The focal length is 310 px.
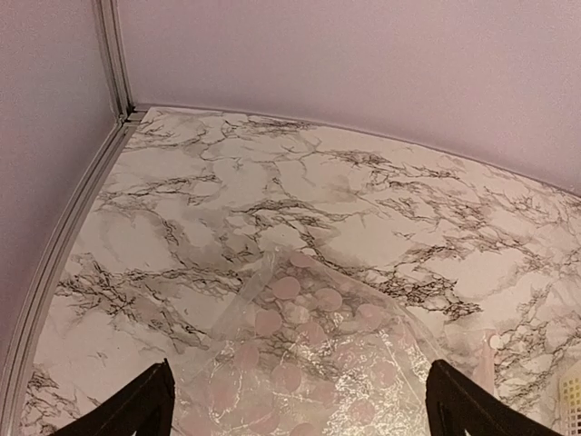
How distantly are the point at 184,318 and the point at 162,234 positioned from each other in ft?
0.37

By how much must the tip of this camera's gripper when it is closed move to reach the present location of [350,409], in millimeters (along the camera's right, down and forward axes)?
(55, 136, 178)

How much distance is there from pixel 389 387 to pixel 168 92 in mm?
581

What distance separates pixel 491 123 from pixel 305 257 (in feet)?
1.53

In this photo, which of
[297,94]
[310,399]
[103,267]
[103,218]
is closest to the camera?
[310,399]

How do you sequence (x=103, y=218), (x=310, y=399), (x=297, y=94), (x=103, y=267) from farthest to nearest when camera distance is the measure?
(x=297, y=94) > (x=103, y=218) > (x=103, y=267) > (x=310, y=399)

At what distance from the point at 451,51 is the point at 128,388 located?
561 millimetres

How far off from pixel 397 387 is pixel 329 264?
6.50 inches

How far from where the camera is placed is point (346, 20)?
1.287ft

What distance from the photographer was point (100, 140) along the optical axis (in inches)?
18.11

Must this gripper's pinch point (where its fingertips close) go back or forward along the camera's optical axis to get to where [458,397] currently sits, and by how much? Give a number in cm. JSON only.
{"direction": "back", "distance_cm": 2.4}

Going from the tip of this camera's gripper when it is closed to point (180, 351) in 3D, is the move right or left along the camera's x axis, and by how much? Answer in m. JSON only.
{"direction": "left", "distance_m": 0.120}

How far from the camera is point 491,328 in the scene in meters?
0.34

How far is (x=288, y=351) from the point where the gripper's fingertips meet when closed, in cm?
22.0

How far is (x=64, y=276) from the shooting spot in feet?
0.97

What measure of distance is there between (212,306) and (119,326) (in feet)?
0.36

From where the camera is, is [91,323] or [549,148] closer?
[91,323]

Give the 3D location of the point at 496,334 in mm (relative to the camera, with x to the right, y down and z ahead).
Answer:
(272, 151, 338)

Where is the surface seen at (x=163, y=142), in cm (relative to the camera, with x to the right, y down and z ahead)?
(-21.0, -12.9, 44.4)

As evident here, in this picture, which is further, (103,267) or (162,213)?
(162,213)

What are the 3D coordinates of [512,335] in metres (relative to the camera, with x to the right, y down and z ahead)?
(0.305, 0.157, 0.339)

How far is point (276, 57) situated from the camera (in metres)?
0.45

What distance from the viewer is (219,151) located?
1.467 feet

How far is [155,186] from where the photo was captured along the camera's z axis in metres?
0.39

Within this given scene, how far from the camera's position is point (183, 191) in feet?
1.30

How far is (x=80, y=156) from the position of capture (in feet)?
1.34

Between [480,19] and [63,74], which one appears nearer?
[63,74]
